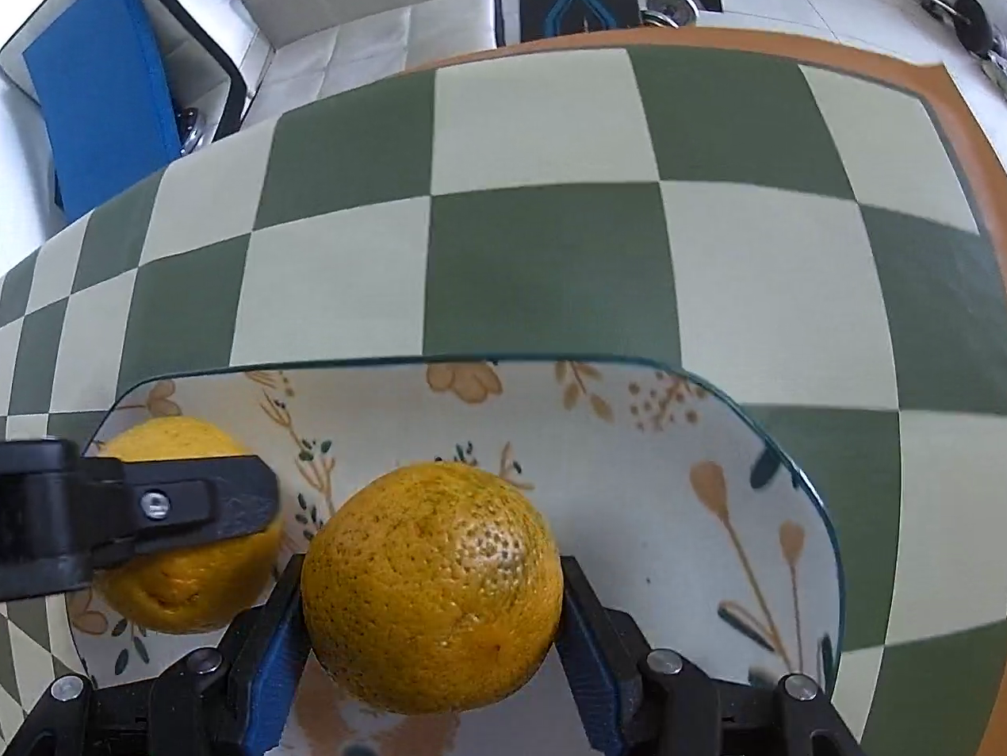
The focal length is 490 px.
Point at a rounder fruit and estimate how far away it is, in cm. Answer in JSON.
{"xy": [432, 587], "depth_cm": 8.3}
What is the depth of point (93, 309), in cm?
21.9
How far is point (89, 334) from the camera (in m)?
0.217
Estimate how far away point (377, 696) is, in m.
0.089
